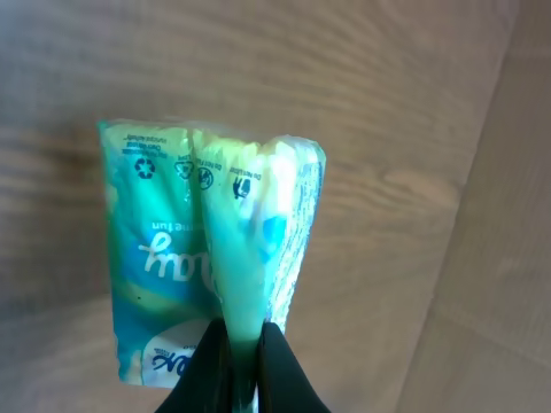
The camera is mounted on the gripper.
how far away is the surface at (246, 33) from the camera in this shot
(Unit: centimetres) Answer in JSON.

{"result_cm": 19.6}

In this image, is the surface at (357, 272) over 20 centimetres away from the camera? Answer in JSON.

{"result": true}

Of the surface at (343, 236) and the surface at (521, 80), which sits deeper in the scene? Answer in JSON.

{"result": "surface at (521, 80)"}

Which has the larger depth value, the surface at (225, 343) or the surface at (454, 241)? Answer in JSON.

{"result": "surface at (454, 241)"}

